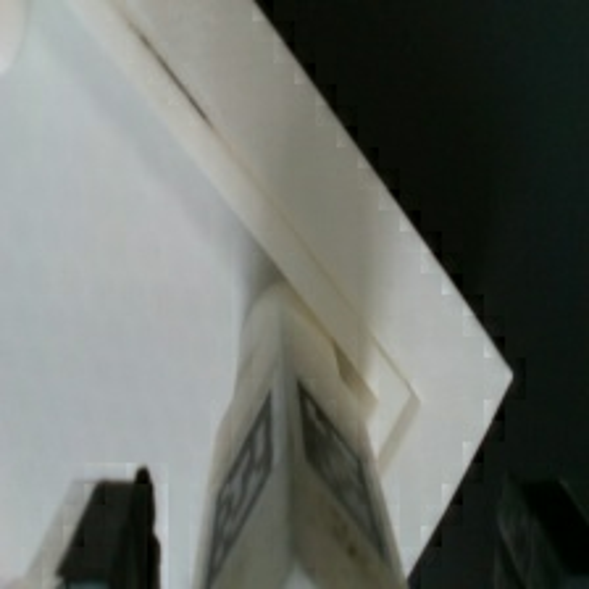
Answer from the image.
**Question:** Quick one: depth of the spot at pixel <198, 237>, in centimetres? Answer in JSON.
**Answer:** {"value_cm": 13.4}

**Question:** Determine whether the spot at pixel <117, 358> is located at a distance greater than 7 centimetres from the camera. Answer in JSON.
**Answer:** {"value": true}

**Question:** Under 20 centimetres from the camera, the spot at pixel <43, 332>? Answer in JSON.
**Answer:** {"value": true}

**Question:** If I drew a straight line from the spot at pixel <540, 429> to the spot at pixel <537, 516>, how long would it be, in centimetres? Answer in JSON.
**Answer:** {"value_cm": 9.4}

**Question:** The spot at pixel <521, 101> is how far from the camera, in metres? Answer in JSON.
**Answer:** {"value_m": 0.136}

